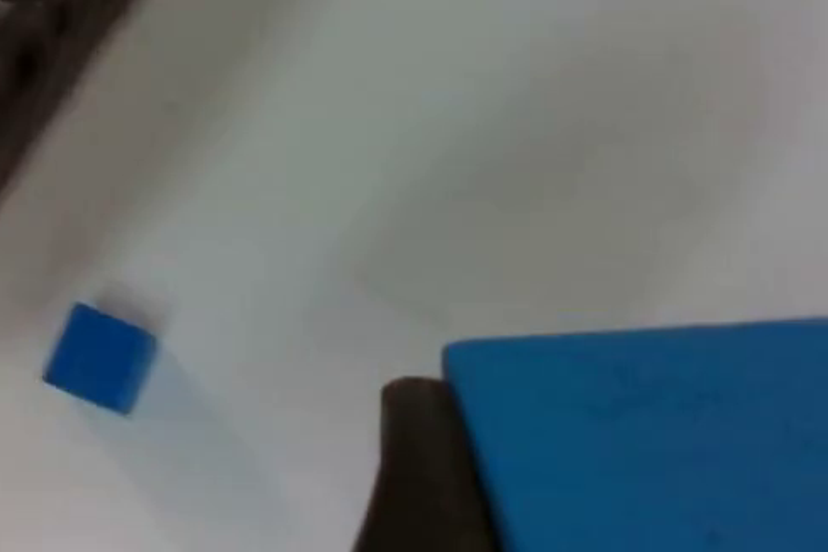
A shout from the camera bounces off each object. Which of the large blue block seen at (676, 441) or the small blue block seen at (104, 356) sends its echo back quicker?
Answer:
the large blue block
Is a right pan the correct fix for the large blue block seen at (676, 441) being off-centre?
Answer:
yes
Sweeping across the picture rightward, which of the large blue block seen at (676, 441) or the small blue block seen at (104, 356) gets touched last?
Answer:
the large blue block
